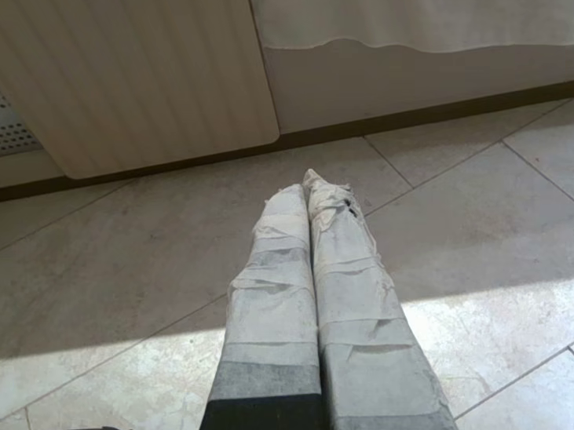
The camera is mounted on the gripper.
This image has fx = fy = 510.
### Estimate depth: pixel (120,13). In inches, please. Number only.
26.9

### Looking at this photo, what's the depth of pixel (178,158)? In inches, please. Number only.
36.5

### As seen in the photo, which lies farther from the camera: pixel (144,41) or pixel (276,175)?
pixel (276,175)

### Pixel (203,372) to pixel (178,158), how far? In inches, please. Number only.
15.6

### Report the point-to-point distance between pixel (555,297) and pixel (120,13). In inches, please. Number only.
28.5

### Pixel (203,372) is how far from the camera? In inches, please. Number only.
28.9

